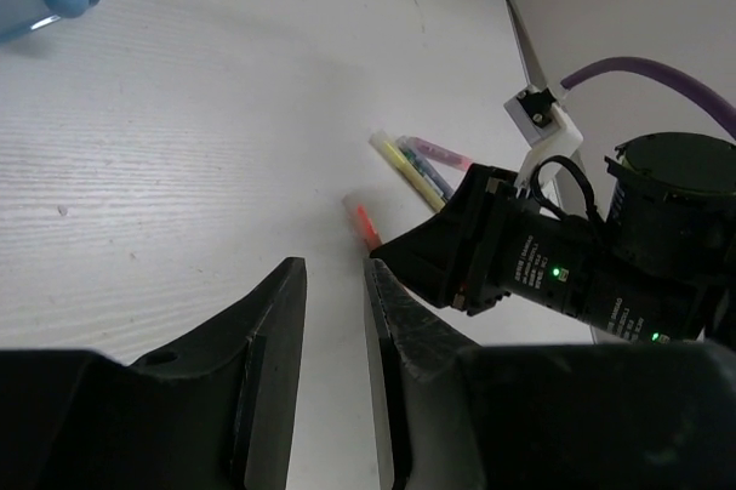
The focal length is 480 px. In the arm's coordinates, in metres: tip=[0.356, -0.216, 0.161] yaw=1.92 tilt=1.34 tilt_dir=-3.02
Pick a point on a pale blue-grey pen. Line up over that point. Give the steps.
Pale blue-grey pen: at (416, 159)
Going straight down, the gripper lands at: (147, 319)
Gap right in the image ≈ 0.221 m
Gap up in the image ≈ 0.169 m
Image right, in the arm's axes = (cos(yaw), sin(yaw)) = (cos(1.92), sin(1.92)) = (-0.342, 0.940)
Image up, in the arm's axes = (-sin(yaw), cos(yaw)) = (-0.940, -0.342)
Move = gap right × image right + gap up × image up = 0.221 × (-0.342, 0.940) + 0.169 × (-0.940, -0.342) = (-0.234, 0.150) m
New position = tip + move = (0.356, -0.216) + (-0.234, 0.150) = (0.122, -0.066) m
Distance to move = √((-0.234)² + 0.150²) = 0.278 m
Lined up before moving (within 0.02 m)? 0.278 ≥ 0.02, so no
